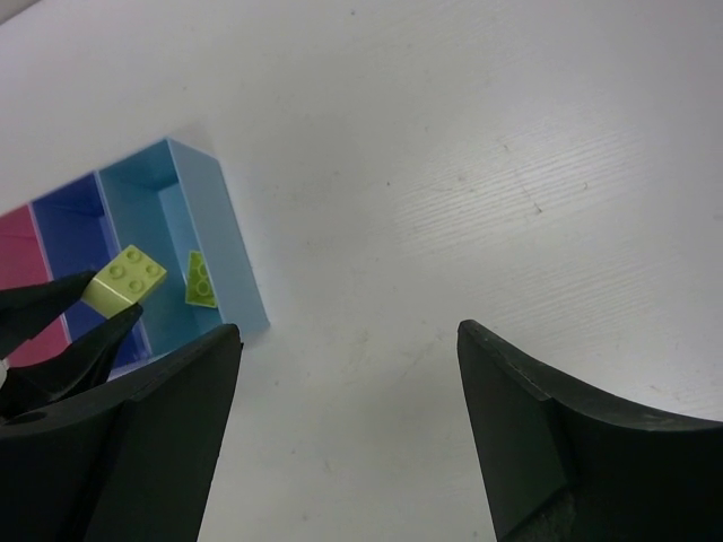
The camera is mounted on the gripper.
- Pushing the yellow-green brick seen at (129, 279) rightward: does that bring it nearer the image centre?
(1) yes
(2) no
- 1
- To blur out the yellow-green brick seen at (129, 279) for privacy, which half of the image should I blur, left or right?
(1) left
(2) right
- 1
